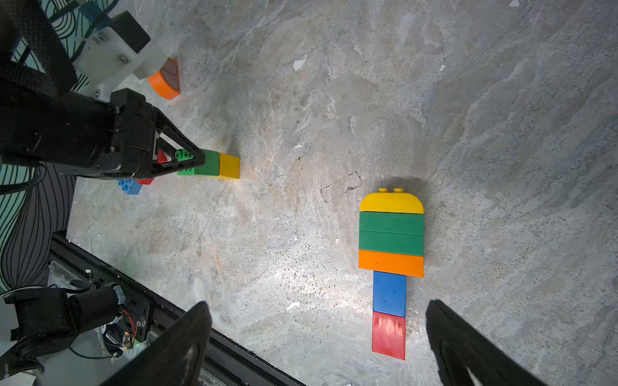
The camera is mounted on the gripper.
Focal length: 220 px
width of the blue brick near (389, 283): 3 centimeters.
